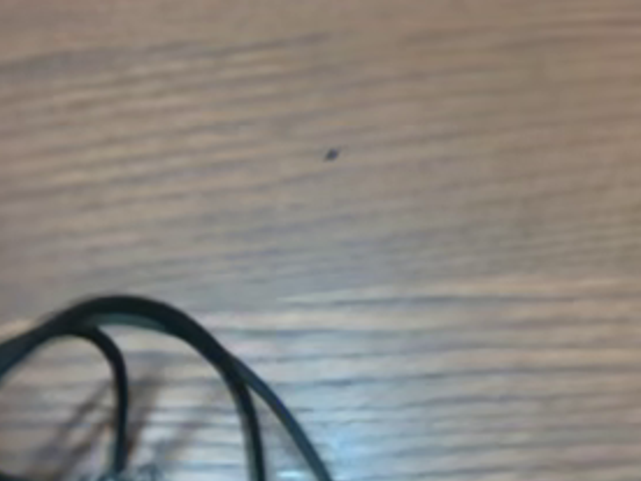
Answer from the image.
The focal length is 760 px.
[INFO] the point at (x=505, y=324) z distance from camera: 25.7 cm
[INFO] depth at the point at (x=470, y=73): 30.6 cm
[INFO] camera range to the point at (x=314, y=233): 27.5 cm
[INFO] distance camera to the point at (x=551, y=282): 26.4 cm
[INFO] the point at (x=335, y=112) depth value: 29.9 cm
